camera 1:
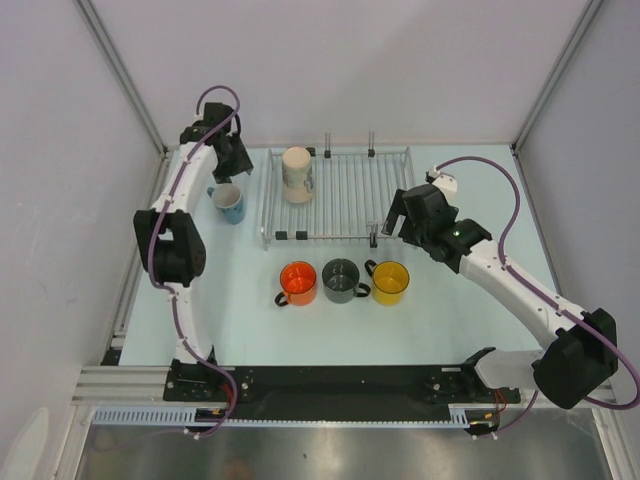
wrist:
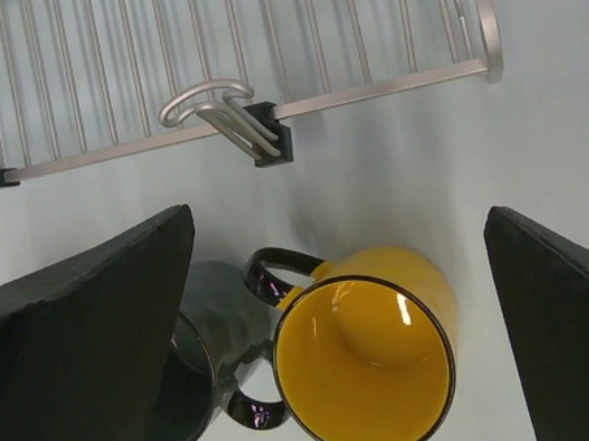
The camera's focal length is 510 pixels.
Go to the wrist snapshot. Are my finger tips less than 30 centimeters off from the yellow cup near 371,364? yep
